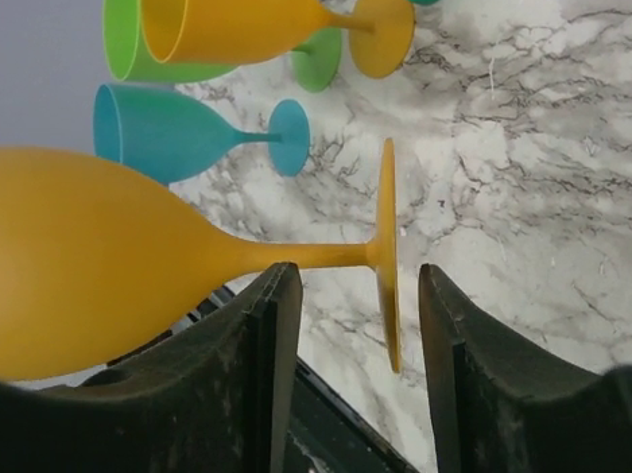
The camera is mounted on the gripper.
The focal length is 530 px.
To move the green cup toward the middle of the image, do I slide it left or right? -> right
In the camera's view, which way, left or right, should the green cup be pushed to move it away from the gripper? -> left
